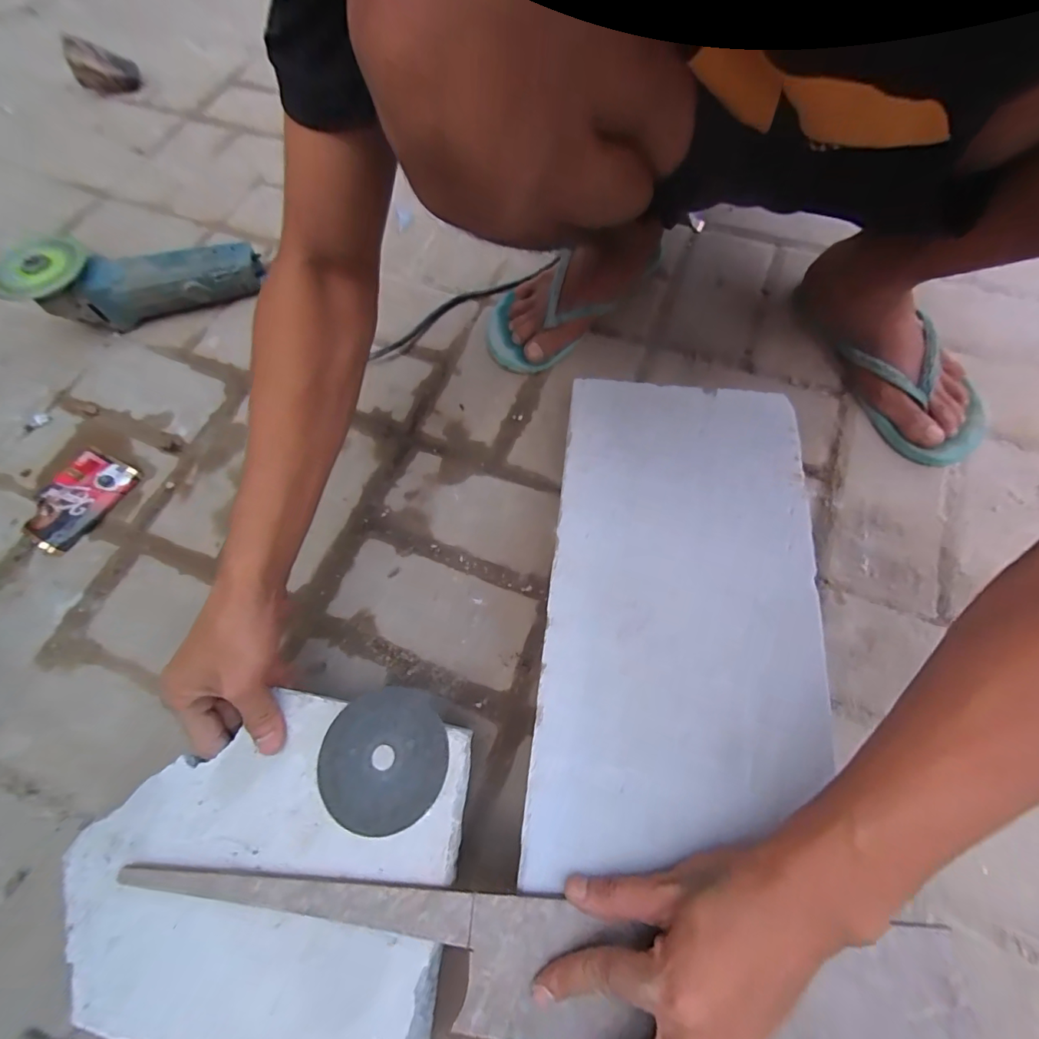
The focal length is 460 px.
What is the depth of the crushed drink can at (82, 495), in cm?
49.4
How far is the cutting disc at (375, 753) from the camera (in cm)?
31.5
